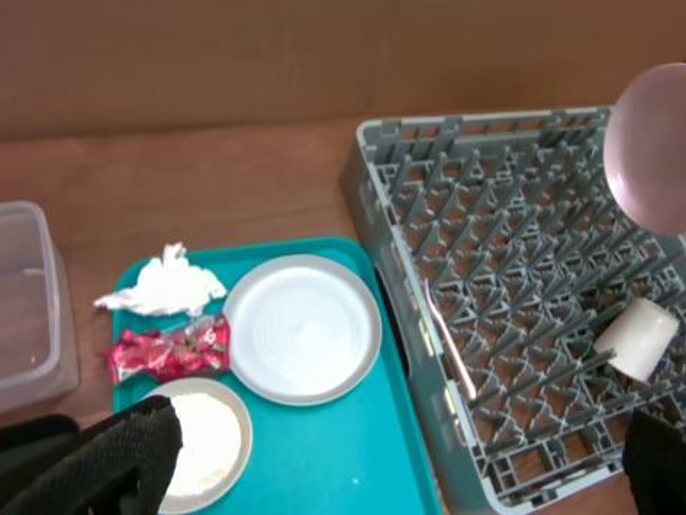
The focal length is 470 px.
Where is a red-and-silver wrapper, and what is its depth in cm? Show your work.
Location: (187, 353)
Opposite edges: (166, 332), (174, 378)
Size in the image = sqrt((174 - 166)**2 + (378 - 332)**2) = 47 px
Actual size ~ 4.8 cm
Depth = focal length * actual size / size in the image = 470 * 4.8 / 47 = 48.0 cm
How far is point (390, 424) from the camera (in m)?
0.539
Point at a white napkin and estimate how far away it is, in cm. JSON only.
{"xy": [177, 287], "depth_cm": 52.3}
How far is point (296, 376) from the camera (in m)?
0.537
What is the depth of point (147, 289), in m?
0.508
